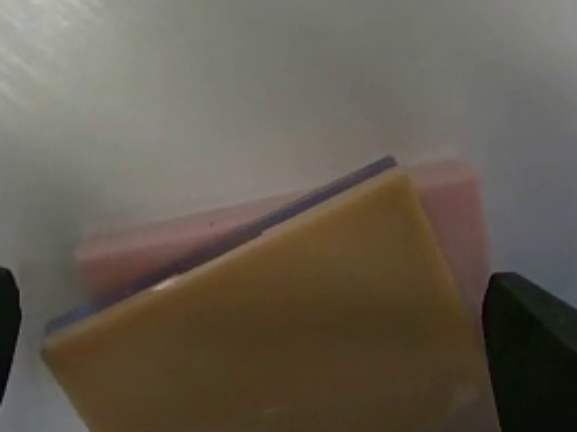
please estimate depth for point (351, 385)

14.4 centimetres

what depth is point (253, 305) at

13.7 centimetres

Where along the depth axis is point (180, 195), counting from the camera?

15.5 centimetres

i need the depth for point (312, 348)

14.1 centimetres

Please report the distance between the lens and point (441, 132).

15.7 centimetres

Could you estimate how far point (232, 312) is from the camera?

13.7 centimetres

